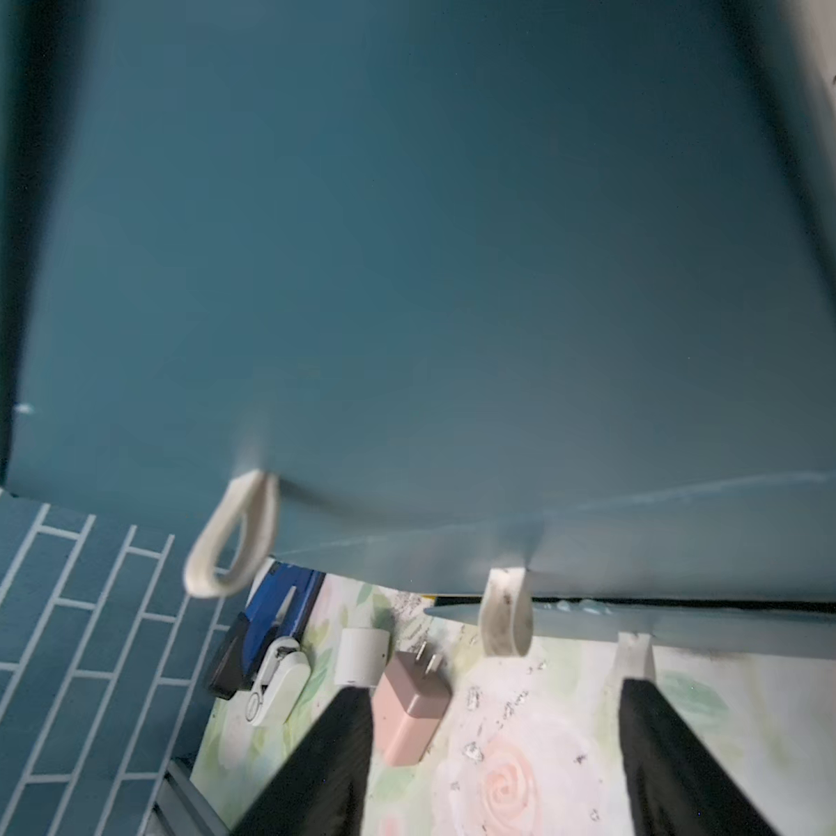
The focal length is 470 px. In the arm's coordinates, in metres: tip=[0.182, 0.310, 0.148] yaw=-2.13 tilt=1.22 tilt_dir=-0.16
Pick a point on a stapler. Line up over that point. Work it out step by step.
Stapler: at (260, 663)
Going straight down, the gripper lands at: (752, 732)
Offset right in the picture: about -0.401 m
Offset up in the picture: about 0.058 m
Picture right, in the arm's axes = (cos(yaw), sin(yaw)) = (cos(-2.13), sin(-2.13)) = (-0.531, -0.848)
Picture up, in the arm's axes = (-sin(yaw), cos(yaw)) = (0.848, -0.531)
Move = offset right * picture right + offset up * picture up = -0.401 * (-0.531, -0.848) + 0.058 * (0.848, -0.531) = (0.262, 0.309) m
Goal = tip + move = (0.182, 0.310) + (0.262, 0.309) = (0.444, 0.619) m
Distance to move = sqrt(0.262^2 + 0.309^2) = 0.405 m
Lined up already (within 0.02 m)? 0.405 >= 0.02, so no
